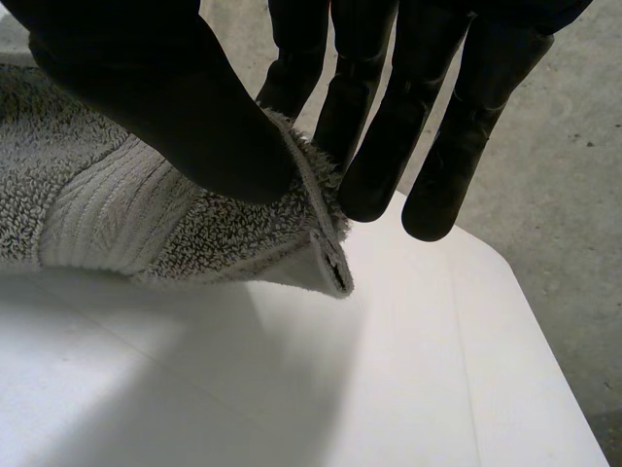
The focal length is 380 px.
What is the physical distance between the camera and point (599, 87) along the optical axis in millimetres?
541

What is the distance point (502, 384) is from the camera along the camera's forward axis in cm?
30.5

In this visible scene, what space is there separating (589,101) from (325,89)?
0.393 meters

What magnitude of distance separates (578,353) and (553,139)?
393 millimetres

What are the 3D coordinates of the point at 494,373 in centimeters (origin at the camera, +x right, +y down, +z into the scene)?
(15.3, 11.7, 31.3)

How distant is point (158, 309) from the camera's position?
7.86 inches

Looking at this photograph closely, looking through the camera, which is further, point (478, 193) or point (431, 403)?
point (478, 193)

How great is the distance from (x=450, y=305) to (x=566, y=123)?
15.43 inches

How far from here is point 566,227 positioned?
61.7cm

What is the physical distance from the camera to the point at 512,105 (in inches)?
22.73

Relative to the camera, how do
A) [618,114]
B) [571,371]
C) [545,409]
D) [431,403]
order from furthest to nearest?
1. [571,371]
2. [618,114]
3. [545,409]
4. [431,403]

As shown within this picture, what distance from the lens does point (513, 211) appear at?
2.069 ft

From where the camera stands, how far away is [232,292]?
0.778ft

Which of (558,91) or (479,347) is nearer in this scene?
(479,347)

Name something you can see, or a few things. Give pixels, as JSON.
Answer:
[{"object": "towel", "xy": [147, 215]}]

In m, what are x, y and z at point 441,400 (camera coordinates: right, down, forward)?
(0.088, 0.112, 0.251)

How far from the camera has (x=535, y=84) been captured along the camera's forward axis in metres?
0.559

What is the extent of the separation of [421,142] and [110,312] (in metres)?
0.557
